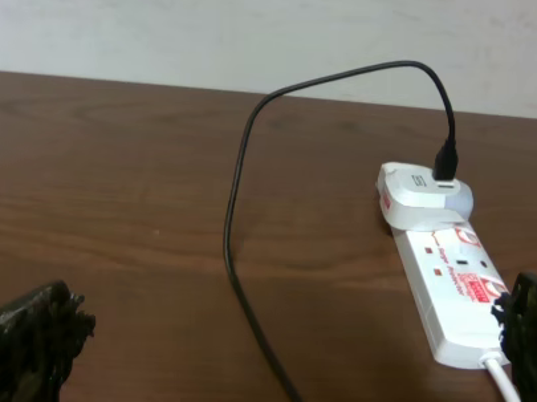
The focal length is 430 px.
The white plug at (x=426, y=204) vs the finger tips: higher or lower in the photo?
higher
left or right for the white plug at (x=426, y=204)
right
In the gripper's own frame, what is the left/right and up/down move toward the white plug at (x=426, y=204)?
0.112 m right / 0.101 m down
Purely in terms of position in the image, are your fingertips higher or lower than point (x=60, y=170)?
lower
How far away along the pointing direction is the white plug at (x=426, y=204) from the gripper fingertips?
roughly 0.223 m
